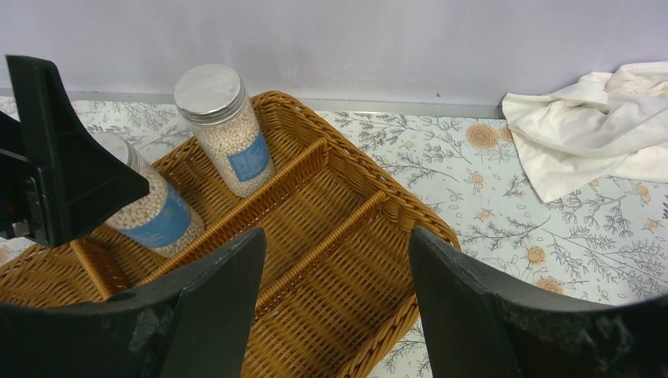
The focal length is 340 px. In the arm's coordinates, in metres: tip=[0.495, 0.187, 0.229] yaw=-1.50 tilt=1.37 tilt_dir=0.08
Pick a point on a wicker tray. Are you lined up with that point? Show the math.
Wicker tray: pixel (360, 271)
Spot straight below the gripper: (343, 314)
Error right in the image ≈ 0.017 m
Error up in the image ≈ 0.044 m
Image right, in the arm's axes = (cos(yaw), sin(yaw)) = (cos(-1.50), sin(-1.50)) = (0.071, -0.997)
Image up, in the arm's axes = (-sin(yaw), cos(yaw)) = (0.997, 0.071)
Move = error right · image right + error up · image up = 0.017 · (0.071, -0.997) + 0.044 · (0.997, 0.071) = (0.045, -0.014) m
New position = tip + move = (0.495, 0.187) + (0.045, -0.014) = (0.540, 0.173) m
Distance to move = √(0.045² + (-0.014)²) = 0.047 m
Lined up (within 0.02 m)? 0.047 ≥ 0.02, so no
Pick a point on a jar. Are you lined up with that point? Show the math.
Jar: pixel (212, 100)
Spot straight below the gripper: (343, 314)
Error right in the image ≈ -0.101 m
Error up in the image ≈ 0.140 m
Image right, in the arm's axes = (cos(yaw), sin(yaw)) = (cos(-1.50), sin(-1.50)) = (0.071, -0.997)
Image up, in the arm's axes = (-sin(yaw), cos(yaw)) = (0.997, 0.071)
Move = error right · image right + error up · image up = -0.101 · (0.071, -0.997) + 0.140 · (0.997, 0.071) = (0.132, 0.111) m
New position = tip + move = (0.495, 0.187) + (0.132, 0.111) = (0.627, 0.298) m
Distance to move = √(0.132² + 0.111²) = 0.172 m
Lined up (within 0.02 m)? 0.172 ≥ 0.02, so no
